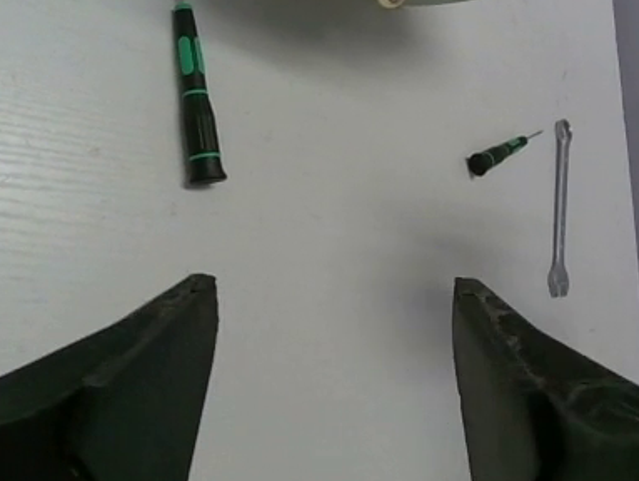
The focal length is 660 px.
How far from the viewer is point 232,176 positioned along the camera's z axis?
0.375m

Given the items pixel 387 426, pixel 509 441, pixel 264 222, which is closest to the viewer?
pixel 509 441

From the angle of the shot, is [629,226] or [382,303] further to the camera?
[629,226]

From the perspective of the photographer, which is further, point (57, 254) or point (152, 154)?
point (152, 154)

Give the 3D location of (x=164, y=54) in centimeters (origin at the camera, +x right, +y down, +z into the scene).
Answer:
(-8.3, -10.0, 35.1)

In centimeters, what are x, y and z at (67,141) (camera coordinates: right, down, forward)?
(-11.8, -4.7, 31.2)

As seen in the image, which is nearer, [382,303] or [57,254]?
[57,254]

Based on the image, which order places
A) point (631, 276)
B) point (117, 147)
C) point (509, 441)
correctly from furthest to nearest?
point (631, 276), point (117, 147), point (509, 441)

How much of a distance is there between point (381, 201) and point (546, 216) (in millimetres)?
247

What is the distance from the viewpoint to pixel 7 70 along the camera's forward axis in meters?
0.295

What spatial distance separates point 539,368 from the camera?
0.294ft

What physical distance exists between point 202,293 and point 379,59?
0.373 m

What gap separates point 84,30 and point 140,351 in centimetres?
26.6

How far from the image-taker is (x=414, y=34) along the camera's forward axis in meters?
0.510

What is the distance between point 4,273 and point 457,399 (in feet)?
1.117

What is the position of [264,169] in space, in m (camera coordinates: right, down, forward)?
(-0.032, -0.042, 0.392)

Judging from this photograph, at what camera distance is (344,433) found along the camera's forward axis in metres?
0.417

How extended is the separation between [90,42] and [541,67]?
487mm

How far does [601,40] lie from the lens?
0.785m

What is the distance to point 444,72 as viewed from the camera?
533mm

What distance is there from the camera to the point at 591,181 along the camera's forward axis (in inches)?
28.15

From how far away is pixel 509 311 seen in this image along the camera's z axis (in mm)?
119

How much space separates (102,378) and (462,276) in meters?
0.458
